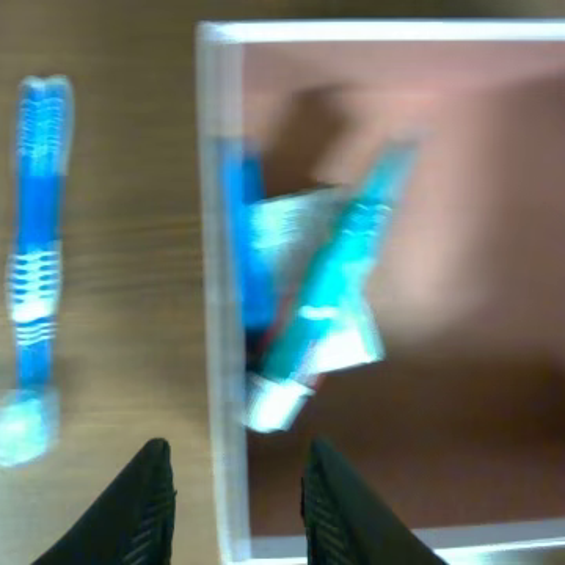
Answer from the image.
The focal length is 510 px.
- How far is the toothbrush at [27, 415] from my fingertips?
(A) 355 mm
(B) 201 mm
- B
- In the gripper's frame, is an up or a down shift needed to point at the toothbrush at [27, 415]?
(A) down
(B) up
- A
